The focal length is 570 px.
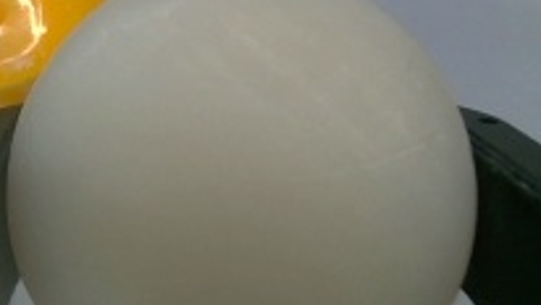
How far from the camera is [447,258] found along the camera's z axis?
0.247 ft

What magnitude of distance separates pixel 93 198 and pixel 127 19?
2.2 centimetres

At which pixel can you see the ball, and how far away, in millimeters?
(237,185), 66 millimeters

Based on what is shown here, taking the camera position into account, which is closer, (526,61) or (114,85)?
(114,85)

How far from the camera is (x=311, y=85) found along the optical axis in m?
0.067

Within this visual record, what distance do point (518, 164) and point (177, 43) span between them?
4.7 cm

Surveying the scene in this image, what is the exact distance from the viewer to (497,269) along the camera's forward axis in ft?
0.275

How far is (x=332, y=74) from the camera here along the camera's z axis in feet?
0.224

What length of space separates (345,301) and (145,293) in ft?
0.075

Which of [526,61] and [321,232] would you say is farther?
[526,61]

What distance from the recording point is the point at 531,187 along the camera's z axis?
0.253ft

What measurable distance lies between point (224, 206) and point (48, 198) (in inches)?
0.86

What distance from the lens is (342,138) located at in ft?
0.221

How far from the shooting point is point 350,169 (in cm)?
6.7

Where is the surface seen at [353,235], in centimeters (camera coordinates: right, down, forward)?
(0.9, 0.9, 6.8)

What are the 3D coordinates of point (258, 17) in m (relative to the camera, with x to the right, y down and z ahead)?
(-0.002, -0.016, 0.069)

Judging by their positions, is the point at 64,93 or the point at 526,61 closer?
the point at 64,93

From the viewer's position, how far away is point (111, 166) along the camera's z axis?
65 mm
